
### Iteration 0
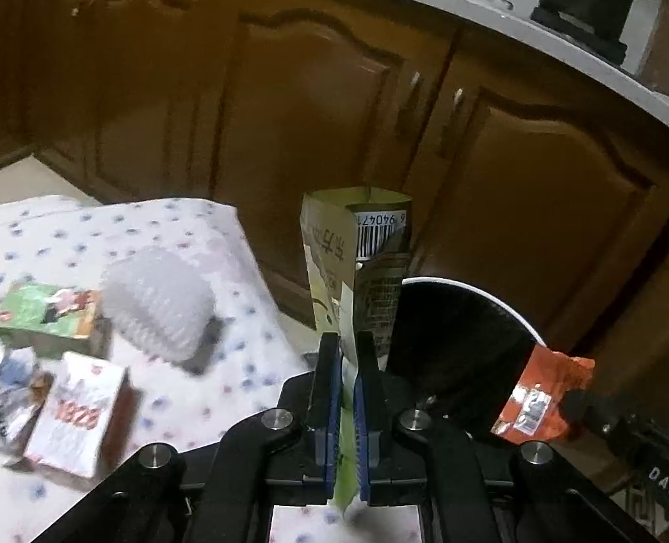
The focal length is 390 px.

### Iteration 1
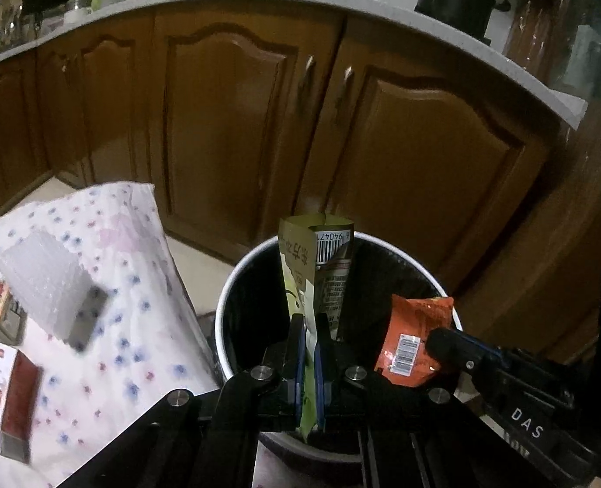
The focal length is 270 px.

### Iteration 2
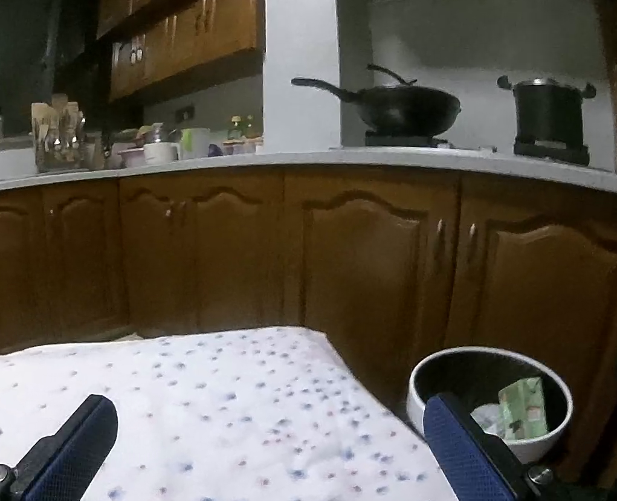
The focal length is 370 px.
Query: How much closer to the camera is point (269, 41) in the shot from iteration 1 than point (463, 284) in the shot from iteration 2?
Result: 34.1 centimeters.
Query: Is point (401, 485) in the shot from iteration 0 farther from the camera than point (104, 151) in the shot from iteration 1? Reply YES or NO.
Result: NO.
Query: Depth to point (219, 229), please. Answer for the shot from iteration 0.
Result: 40.9 centimeters.
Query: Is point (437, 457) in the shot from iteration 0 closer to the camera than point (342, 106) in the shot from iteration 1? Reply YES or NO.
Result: YES.
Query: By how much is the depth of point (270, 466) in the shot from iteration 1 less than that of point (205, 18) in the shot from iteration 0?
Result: 50.1 centimeters.
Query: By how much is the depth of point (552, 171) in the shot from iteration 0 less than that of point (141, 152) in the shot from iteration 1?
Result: 12.3 centimeters.
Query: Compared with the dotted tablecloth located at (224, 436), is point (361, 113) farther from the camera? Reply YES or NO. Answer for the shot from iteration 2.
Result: YES.
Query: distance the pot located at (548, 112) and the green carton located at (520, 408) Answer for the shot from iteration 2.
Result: 77.2 centimeters.
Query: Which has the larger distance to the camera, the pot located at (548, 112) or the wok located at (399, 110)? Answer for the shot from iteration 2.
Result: The wok.
